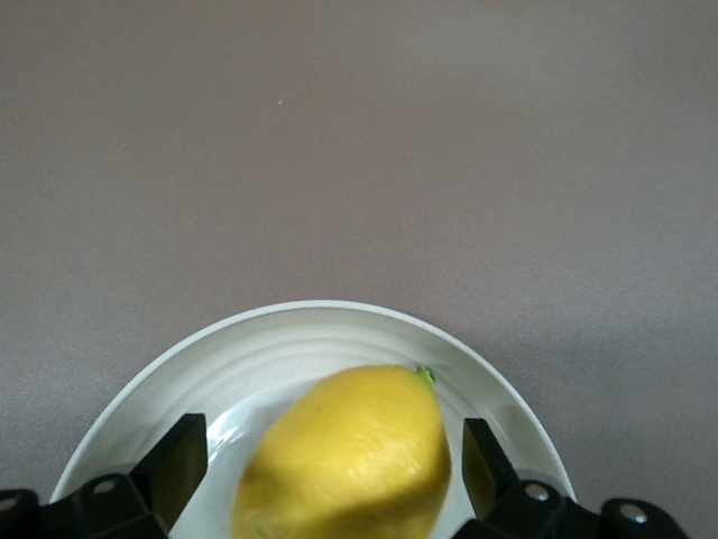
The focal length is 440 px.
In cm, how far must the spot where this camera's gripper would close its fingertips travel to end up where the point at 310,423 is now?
3.8

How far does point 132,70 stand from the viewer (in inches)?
8.72

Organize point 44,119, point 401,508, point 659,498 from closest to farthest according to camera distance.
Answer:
point 401,508 < point 659,498 < point 44,119

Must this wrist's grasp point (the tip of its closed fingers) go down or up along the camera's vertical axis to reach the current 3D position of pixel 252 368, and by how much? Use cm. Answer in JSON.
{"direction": "up", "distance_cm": 2.3}

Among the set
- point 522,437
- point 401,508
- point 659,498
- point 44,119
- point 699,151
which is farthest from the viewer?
point 699,151

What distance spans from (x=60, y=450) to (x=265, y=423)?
8.6 centimetres

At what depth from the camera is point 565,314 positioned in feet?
0.677

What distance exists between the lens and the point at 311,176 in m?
0.215

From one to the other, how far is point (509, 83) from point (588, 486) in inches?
8.01

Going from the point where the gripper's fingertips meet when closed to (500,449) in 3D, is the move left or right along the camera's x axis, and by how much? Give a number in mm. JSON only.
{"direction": "right", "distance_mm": 50}

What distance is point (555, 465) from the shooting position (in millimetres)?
164

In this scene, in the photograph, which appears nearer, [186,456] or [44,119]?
[186,456]

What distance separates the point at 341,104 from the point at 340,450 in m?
0.172

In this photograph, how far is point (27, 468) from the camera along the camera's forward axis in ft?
0.577

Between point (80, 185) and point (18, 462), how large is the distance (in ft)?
0.401

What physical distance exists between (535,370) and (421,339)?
0.063 metres

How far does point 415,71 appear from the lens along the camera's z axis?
0.767ft

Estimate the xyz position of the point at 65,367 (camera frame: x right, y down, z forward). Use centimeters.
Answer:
(-12.8, 4.0, 18.6)

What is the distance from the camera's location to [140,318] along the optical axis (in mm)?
193

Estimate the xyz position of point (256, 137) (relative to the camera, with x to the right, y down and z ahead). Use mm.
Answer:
(-53, -69, 218)

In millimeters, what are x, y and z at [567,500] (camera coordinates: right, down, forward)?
(49, 54, 104)

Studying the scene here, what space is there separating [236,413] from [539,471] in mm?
122

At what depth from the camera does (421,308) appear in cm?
20.2

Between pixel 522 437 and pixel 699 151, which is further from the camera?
pixel 699 151

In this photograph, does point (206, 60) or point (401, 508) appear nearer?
point (401, 508)

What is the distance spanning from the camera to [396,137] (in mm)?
223

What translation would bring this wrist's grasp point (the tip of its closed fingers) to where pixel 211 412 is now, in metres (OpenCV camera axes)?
(-0.051, -0.006, 0.011)
